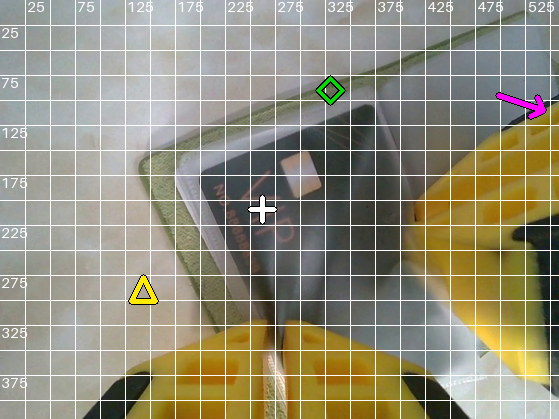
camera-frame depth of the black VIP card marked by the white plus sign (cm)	9.1
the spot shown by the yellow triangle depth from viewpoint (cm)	9.1
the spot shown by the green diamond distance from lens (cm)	10.7
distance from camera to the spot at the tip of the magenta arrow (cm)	9.2
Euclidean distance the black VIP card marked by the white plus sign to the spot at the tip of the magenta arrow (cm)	8.0
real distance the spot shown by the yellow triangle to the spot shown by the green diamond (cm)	8.0
